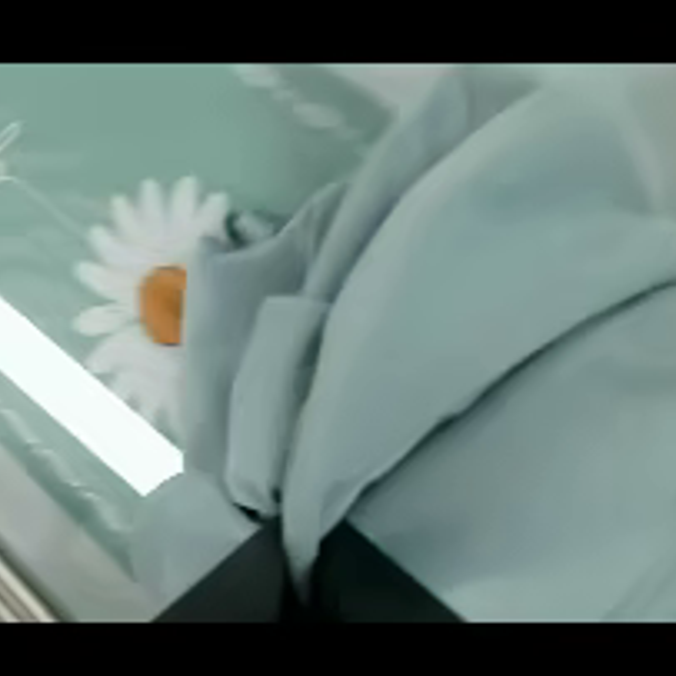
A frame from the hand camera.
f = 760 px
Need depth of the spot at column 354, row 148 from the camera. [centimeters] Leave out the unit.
32.9
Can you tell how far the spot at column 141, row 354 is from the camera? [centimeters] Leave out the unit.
38.3
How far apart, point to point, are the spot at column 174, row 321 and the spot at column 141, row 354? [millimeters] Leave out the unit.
29
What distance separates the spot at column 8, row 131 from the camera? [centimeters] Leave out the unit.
41.7
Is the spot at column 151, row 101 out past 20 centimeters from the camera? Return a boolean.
True
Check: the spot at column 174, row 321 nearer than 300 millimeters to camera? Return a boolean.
False
